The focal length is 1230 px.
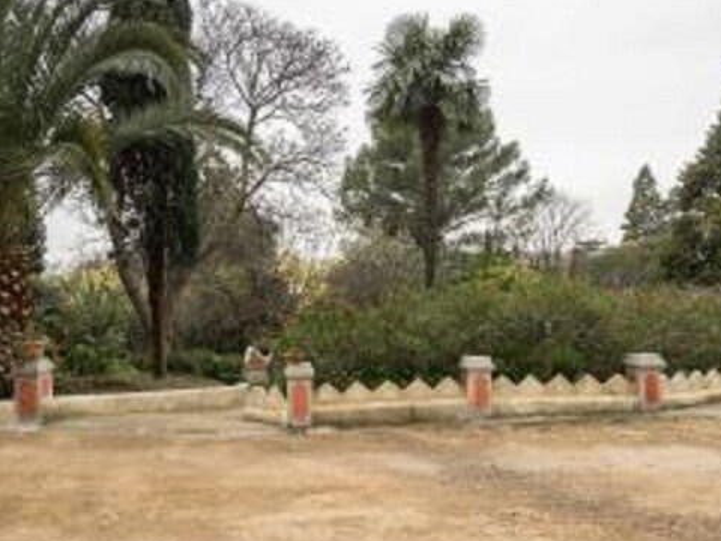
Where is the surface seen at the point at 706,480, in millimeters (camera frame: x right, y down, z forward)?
(3247, 1965, 11548)

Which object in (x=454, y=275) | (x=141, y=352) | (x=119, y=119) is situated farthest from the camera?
(x=454, y=275)

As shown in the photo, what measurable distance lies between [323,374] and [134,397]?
2683 millimetres

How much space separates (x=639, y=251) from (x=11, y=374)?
128 ft

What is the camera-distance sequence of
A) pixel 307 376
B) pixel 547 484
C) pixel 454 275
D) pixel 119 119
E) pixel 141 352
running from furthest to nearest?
pixel 454 275 > pixel 141 352 > pixel 119 119 > pixel 307 376 > pixel 547 484

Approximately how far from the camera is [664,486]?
11.2m

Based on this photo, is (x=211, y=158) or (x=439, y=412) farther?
(x=211, y=158)

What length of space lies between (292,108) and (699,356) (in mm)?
12639

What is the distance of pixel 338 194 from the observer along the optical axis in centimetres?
3186

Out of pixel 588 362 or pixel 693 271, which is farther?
pixel 693 271

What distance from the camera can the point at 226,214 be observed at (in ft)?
87.0

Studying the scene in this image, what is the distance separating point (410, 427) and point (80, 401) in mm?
4272

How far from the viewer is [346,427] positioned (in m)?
14.9

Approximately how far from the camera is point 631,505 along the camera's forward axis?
10.3 m

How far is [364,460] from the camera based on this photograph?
12568mm

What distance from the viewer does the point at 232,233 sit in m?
27.3

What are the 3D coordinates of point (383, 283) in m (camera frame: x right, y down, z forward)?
(0.62, 0.34, 32.97)

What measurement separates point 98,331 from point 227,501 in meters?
13.1

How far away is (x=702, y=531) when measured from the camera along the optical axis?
9.31 m

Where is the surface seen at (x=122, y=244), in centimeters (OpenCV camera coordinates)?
(-411, -45, 2123)

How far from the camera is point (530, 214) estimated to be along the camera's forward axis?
167 feet

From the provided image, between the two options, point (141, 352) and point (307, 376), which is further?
point (141, 352)

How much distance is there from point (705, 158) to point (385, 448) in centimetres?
2811
